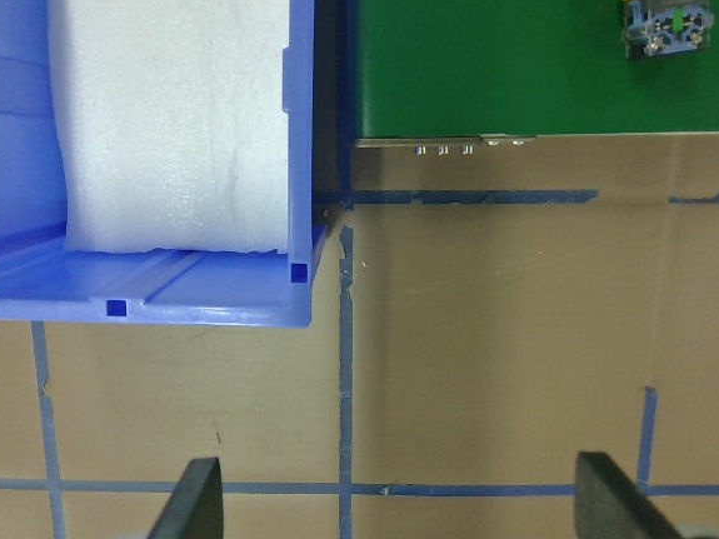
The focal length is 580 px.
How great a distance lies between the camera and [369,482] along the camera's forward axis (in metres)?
0.476

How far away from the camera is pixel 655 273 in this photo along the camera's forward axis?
0.440 metres

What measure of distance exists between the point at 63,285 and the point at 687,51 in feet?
1.243

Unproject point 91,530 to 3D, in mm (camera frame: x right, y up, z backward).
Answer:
(-225, -220, -486)

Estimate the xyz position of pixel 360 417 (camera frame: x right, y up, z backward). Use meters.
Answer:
(0.001, -0.118, -0.464)

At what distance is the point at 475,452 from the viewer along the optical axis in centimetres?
47.1

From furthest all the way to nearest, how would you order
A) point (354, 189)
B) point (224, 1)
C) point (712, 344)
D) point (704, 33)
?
point (712, 344) → point (354, 189) → point (224, 1) → point (704, 33)

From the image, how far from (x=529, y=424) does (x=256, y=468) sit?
222 mm

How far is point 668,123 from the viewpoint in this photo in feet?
1.123

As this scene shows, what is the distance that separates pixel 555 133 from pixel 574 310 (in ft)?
0.523

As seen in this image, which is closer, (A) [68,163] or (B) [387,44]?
(B) [387,44]

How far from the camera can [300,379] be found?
1.500 feet

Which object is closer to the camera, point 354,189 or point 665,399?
point 354,189

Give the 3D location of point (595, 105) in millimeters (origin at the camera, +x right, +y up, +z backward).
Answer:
(138, 96, -340)

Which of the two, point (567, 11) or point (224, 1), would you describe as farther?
point (224, 1)

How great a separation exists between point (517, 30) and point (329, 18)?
13.2 centimetres

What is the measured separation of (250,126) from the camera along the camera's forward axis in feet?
1.251

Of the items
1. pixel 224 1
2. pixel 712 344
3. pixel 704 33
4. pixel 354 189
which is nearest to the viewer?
pixel 704 33

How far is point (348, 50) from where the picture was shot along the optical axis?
1.135 ft

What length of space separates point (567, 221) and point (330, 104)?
193mm

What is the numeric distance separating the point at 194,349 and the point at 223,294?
0.150 metres

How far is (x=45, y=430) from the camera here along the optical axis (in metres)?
0.466

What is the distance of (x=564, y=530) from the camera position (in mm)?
487
